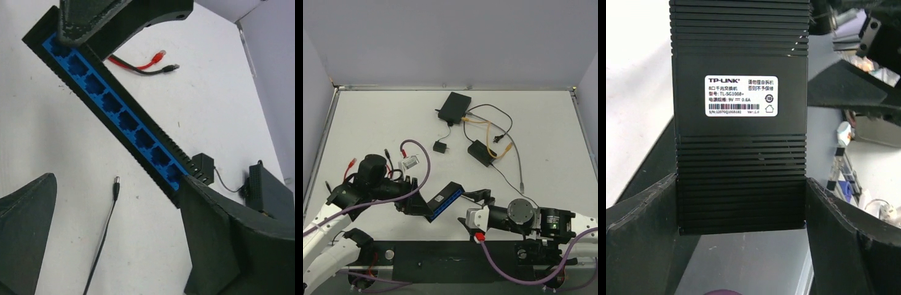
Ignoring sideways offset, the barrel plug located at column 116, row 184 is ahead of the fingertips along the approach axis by 125 millimetres.
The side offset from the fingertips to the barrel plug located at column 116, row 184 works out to 5 millimetres to the left.
